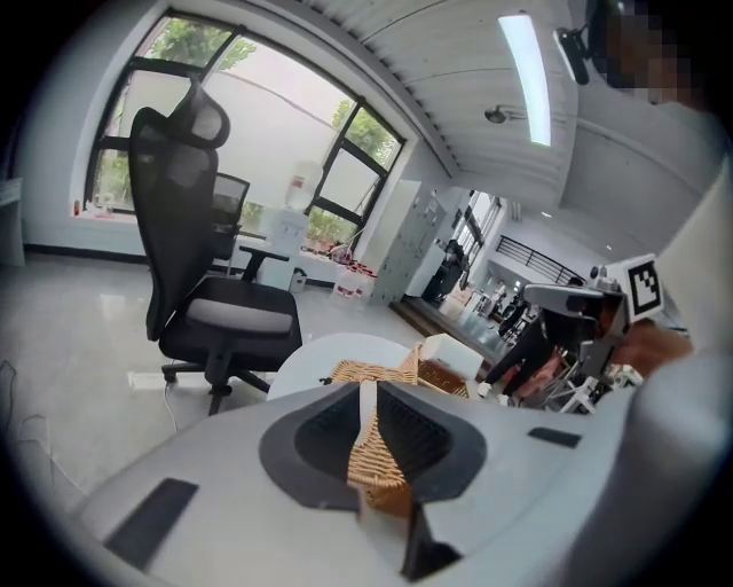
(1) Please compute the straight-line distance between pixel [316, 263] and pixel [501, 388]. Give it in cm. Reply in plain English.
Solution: The 3D distance between pixel [316, 263] and pixel [501, 388] comes to 312.8 cm.
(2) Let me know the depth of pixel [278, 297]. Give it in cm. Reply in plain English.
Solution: Pixel [278, 297] appears at a camera distance of 80.3 cm.
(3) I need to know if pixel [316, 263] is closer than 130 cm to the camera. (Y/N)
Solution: N.
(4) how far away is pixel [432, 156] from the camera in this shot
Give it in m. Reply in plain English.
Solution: The range from the camera to pixel [432, 156] is 2.346 m.
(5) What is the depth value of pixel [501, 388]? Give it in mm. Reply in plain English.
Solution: Measured from the camera, pixel [501, 388] is 1951 mm away.
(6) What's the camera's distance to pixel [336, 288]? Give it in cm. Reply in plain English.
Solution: The depth of pixel [336, 288] is 209.1 cm.
